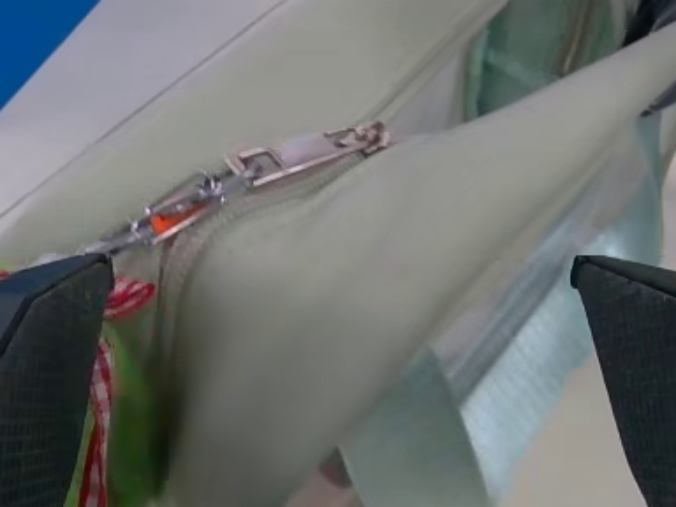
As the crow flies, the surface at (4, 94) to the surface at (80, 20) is 9.0cm.
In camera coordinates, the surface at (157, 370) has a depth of 10.6cm.
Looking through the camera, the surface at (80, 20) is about 43.0cm away.
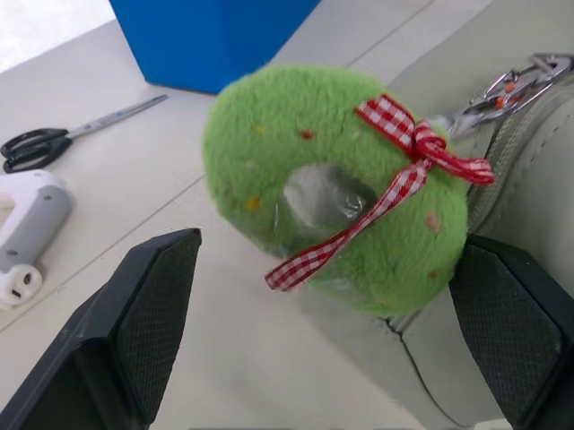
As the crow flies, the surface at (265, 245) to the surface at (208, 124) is 3.2cm.
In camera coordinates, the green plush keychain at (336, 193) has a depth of 8.2cm.
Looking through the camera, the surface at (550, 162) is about 8.2cm away.
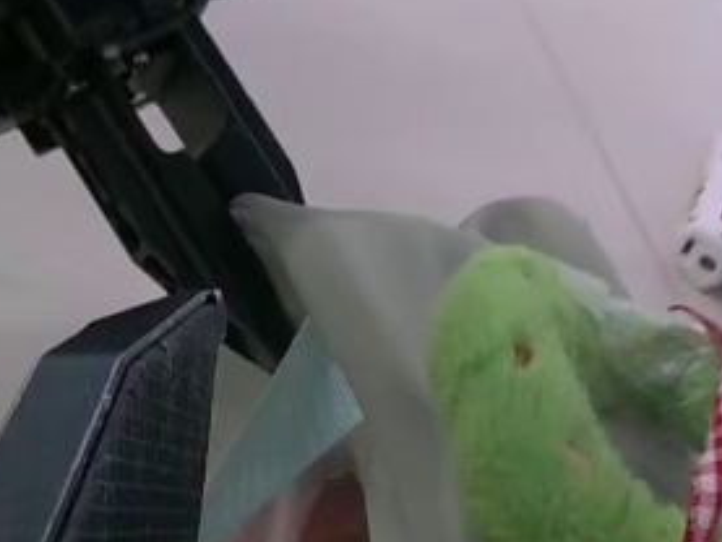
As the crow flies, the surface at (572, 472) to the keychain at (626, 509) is 0.9cm.
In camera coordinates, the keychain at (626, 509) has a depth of 13.2cm.
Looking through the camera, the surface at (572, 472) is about 13.2cm away.
